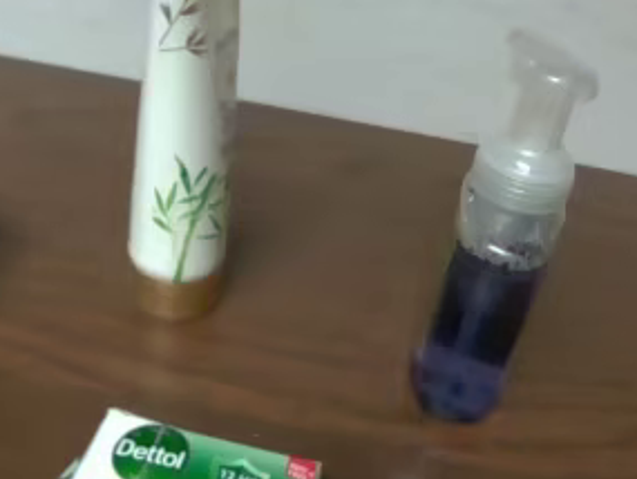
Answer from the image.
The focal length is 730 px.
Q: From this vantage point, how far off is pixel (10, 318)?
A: roughly 35.1cm
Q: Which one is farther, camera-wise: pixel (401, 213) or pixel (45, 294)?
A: pixel (401, 213)
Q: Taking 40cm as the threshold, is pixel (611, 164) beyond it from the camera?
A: yes
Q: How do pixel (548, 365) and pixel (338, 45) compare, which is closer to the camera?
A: pixel (548, 365)
